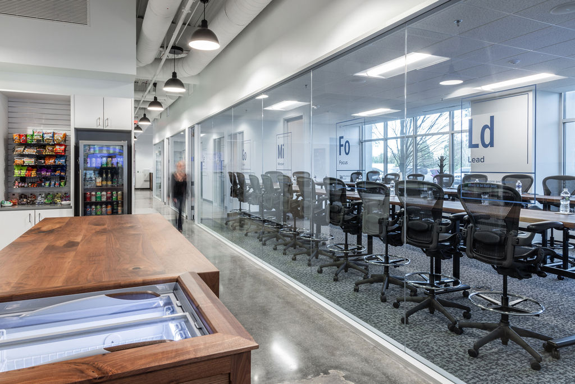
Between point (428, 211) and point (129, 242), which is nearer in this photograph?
point (129, 242)

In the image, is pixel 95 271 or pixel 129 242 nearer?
pixel 95 271

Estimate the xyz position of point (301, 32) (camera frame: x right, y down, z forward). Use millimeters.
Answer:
(152, -1757, 4211)

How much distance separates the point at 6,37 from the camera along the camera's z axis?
5.07 metres

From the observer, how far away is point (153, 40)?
5930 millimetres

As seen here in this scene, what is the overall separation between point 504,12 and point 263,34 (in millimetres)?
3462

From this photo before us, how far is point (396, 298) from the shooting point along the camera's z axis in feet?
10.5

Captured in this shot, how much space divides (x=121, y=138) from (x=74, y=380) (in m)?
5.90

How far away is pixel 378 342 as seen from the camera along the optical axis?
2.96 metres

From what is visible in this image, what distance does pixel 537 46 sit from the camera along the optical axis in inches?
85.6

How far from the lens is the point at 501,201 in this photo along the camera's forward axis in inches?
99.4

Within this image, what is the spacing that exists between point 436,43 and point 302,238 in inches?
104

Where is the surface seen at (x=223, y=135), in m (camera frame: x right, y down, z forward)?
(-1.17, -1.03, 7.01)

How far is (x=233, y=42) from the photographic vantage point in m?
6.36

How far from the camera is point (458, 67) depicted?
2.47m

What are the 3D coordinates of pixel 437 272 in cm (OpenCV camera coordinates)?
(133, 71, 338)

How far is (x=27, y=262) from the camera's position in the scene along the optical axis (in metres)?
1.58

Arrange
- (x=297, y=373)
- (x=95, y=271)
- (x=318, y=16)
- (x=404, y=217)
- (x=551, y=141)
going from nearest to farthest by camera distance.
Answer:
(x=95, y=271) → (x=551, y=141) → (x=297, y=373) → (x=404, y=217) → (x=318, y=16)

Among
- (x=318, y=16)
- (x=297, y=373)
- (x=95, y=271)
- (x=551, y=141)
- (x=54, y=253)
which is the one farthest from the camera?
(x=318, y=16)

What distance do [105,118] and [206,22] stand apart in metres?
2.56

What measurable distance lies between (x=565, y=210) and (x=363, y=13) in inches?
82.6

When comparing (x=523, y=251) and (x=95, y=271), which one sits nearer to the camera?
(x=95, y=271)

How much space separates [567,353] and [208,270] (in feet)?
8.91
